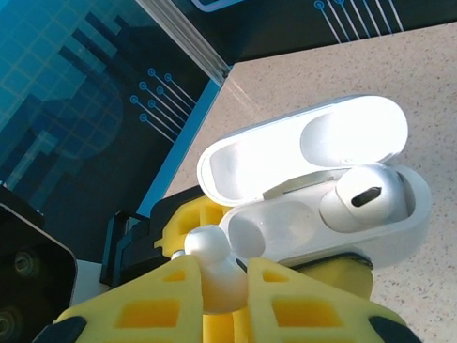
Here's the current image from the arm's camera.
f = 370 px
Would it be wrong to say the lid is in the right half of the picture?
Answer:
No
To grab the lid, should the gripper move toward the left or right side of the image?
Answer:
Right
